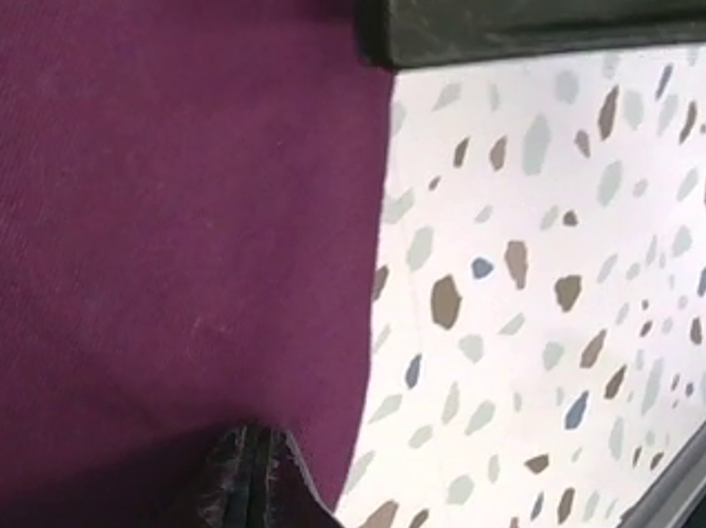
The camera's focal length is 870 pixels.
Operator: Is the distance from the camera to pixel (422, 254) smaller than the distance from the camera to pixel (671, 396)?
Robot: Yes
Operator: Checking: how far is pixel (434, 382) from pixel (644, 149)? Tell me briefly.
Robot: Approximately 149 mm.
Operator: 60 mm — is pixel (245, 322) closer than that to the camera?
Robot: No
Operator: Give me the range from the camera to pixel (505, 238). Answer in a sentence.
Robot: Pixel (505, 238) sits about 299 mm away.
Operator: please estimate depth for pixel (644, 149)
Answer in a sentence.
Robot: That's 363 mm.
Operator: What distance is pixel (434, 382) from the camera at? Answer in a sentence.
Robot: I'd estimate 284 mm.
